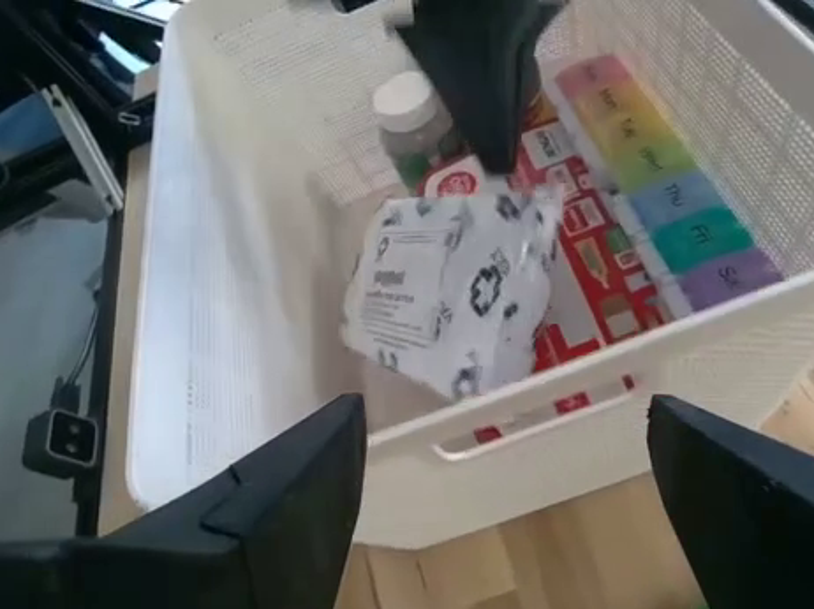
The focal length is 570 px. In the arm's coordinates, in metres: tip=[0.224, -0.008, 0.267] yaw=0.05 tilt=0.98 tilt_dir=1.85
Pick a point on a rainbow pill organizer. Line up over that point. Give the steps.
Rainbow pill organizer: at (661, 168)
Where the gripper would land: (631, 600)
Offset right in the picture ≈ 0.060 m
Offset up in the picture ≈ 0.220 m
Picture right, in the arm's axes = (cos(yaw), sin(yaw)) = (cos(0.05), sin(0.05)) = (0.999, 0.050)
Picture up, in the arm's axes = (-sin(yaw), cos(yaw)) = (-0.050, 0.999)
Move = offset right × picture right + offset up × picture up = 0.060 × (0.999, 0.050) + 0.220 × (-0.050, 0.999) = (0.049, 0.223) m
Goal = tip + move = (0.224, -0.008) + (0.049, 0.223) = (0.273, 0.215) m
Distance to move = √(0.049² + 0.223²) = 0.228 m
Lined up before the move (within 0.02 m)? 0.228 ≥ 0.02, so no
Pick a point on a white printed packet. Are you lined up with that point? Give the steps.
White printed packet: at (450, 294)
Where the gripper would land: (631, 600)
Offset right in the picture ≈ -0.071 m
Offset up in the picture ≈ 0.150 m
Picture right, in the arm's axes = (cos(yaw), sin(yaw)) = (cos(0.05), sin(0.05)) = (0.999, 0.050)
Picture up, in the arm's axes = (-sin(yaw), cos(yaw)) = (-0.050, 0.999)
Move = offset right × picture right + offset up × picture up = -0.071 × (0.999, 0.050) + 0.150 × (-0.050, 0.999) = (-0.078, 0.146) m
Goal = tip + move = (0.224, -0.008) + (-0.078, 0.146) = (0.146, 0.138) m
Distance to move = √((-0.078)² + 0.146²) = 0.166 m
Lined up (within 0.02 m)? 0.166 ≥ 0.02, so no
